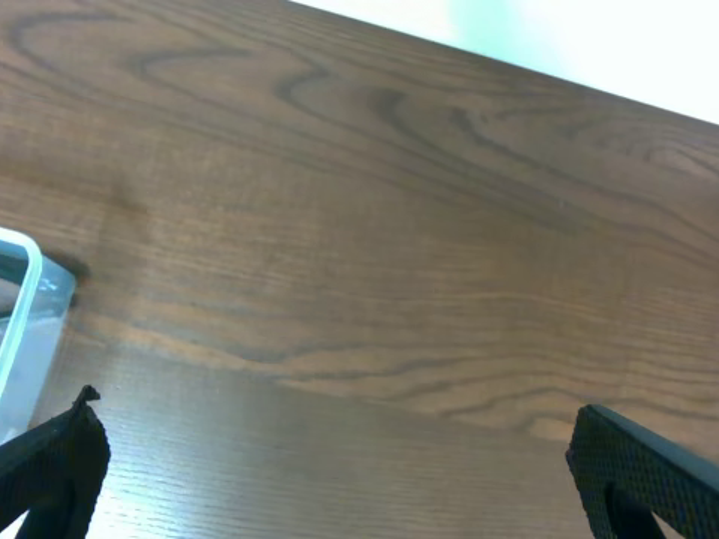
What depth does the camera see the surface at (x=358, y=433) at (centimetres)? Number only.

40.9

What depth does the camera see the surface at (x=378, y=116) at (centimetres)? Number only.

46.2

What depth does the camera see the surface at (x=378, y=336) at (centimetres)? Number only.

42.6

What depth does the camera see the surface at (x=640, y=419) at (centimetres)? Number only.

45.8

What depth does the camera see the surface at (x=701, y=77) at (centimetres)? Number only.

47.2

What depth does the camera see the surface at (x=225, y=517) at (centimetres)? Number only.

37.9

